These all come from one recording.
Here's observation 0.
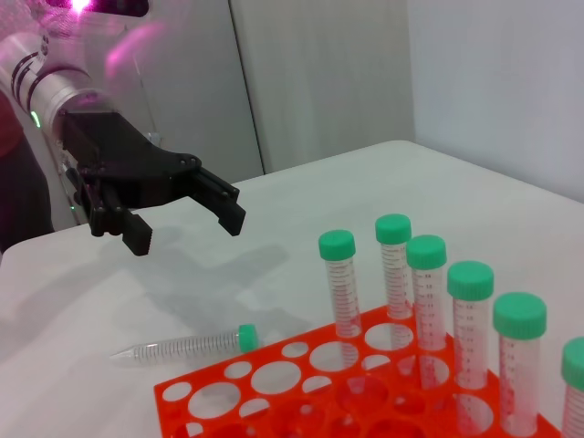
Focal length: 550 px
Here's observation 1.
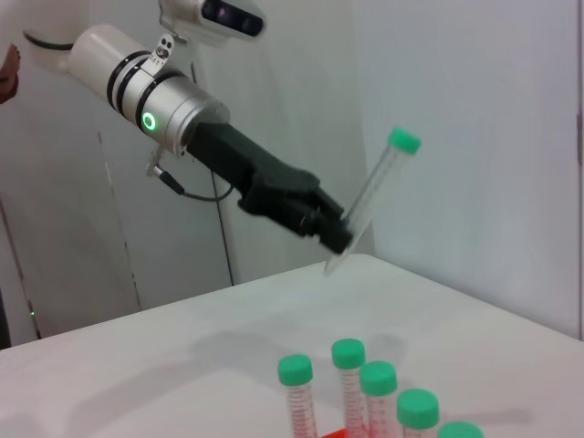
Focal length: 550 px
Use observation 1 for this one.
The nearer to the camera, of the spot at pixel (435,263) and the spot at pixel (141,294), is the spot at pixel (435,263).
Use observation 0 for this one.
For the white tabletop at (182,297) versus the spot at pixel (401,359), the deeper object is the white tabletop at (182,297).
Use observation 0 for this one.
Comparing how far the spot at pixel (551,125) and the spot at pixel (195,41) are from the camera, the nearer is the spot at pixel (551,125).
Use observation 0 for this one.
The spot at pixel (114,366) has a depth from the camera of 0.436 m.
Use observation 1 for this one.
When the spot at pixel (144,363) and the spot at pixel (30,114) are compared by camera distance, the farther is the spot at pixel (30,114).
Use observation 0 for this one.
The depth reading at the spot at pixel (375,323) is 0.326 m.
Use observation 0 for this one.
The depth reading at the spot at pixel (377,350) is 0.300 m.
